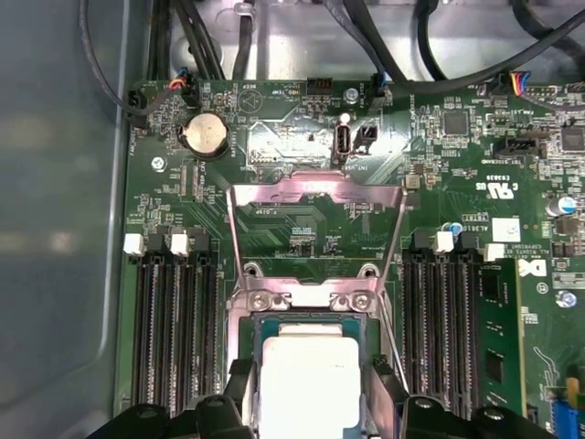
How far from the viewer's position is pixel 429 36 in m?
0.198

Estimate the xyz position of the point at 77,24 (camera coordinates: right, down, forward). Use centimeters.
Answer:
(-8.4, -7.8, 14.0)

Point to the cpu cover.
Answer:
(315, 192)

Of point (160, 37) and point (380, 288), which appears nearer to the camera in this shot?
point (380, 288)

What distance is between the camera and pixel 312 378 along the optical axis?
0.153 m

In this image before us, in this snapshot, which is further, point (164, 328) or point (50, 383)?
point (164, 328)

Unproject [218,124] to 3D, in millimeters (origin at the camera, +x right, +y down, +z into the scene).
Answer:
(-35, -47, 174)

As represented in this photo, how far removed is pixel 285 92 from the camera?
182 millimetres

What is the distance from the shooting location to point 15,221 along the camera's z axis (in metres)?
0.111

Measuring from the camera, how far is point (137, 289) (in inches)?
6.64

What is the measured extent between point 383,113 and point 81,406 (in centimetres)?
18.7

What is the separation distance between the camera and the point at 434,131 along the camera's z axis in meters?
0.179

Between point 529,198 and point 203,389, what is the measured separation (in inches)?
7.06

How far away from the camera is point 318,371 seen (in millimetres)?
153

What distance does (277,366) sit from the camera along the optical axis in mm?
155

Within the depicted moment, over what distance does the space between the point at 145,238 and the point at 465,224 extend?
15.4 centimetres

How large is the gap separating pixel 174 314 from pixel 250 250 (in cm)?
4.6

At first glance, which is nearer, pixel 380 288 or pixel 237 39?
pixel 380 288
